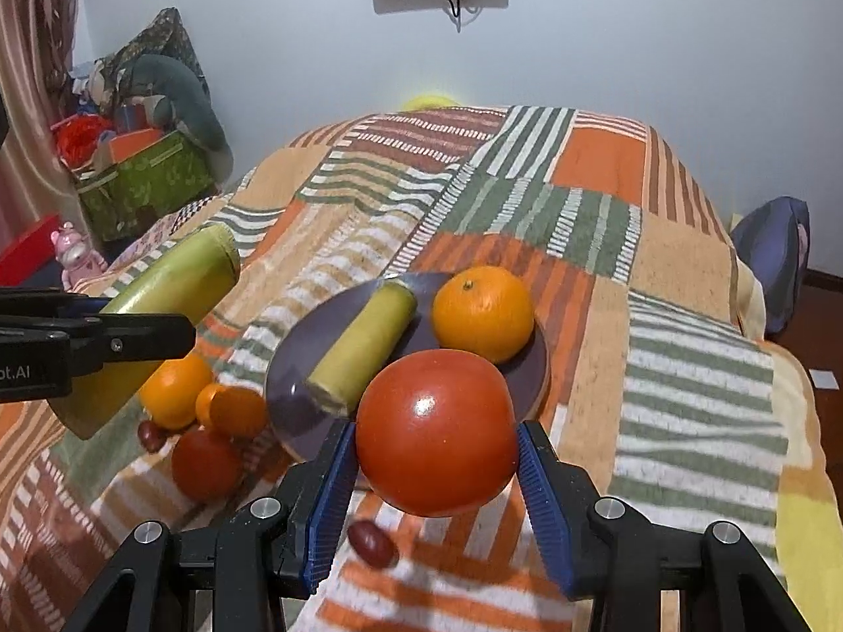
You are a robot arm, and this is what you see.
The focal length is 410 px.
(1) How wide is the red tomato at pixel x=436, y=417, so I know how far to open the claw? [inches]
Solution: 1.7 inches
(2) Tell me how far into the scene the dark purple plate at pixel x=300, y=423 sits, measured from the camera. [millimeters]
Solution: 243 millimeters
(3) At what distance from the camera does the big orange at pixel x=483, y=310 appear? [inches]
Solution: 9.6 inches
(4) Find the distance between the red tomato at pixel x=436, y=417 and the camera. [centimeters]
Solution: 10.0 centimeters
